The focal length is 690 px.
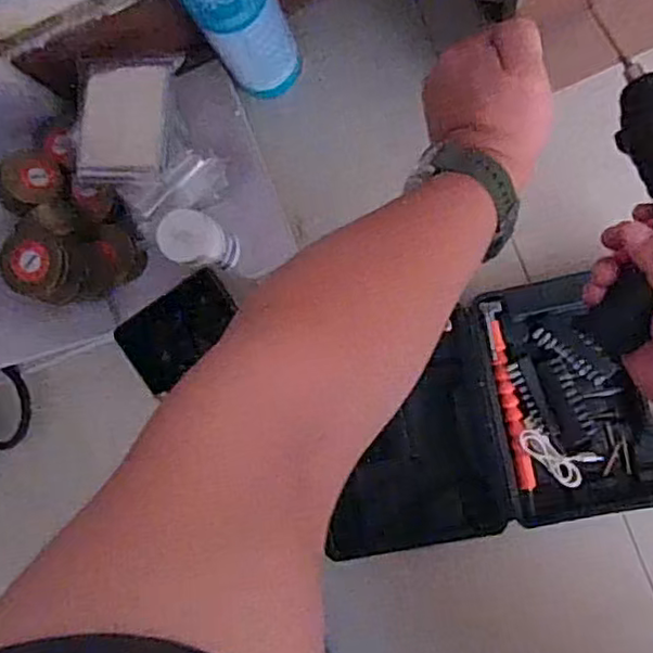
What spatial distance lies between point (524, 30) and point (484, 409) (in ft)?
1.06

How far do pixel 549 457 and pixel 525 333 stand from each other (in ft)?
0.37

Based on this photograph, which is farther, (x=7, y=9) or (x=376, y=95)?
(x=376, y=95)

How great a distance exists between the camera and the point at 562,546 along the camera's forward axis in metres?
0.66

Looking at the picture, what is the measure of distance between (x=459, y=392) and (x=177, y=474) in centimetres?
40.4

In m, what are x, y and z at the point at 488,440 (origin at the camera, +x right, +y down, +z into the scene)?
(0.147, 0.104, 0.617)

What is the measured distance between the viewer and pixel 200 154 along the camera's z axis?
2.030 feet

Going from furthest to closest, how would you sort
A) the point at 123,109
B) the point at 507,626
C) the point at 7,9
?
the point at 507,626, the point at 123,109, the point at 7,9

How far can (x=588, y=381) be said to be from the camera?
611 mm

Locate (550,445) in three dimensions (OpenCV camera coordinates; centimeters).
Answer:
(20.1, 10.7, 61.1)

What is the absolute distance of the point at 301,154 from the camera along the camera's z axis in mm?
668

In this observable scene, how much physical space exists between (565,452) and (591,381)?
0.224ft

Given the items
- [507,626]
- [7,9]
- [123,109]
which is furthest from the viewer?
[507,626]

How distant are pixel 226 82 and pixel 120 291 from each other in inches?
8.47

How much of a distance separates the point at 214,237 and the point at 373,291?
0.852ft

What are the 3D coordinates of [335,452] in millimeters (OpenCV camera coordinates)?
(4, 54, 294)

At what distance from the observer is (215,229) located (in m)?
0.58

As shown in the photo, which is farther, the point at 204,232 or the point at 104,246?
the point at 104,246

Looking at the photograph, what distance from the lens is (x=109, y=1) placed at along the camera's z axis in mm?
566

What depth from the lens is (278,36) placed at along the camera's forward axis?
56.9 centimetres

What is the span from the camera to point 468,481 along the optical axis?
24.33 inches

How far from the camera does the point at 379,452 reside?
0.62 m

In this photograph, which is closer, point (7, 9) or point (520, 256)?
point (7, 9)
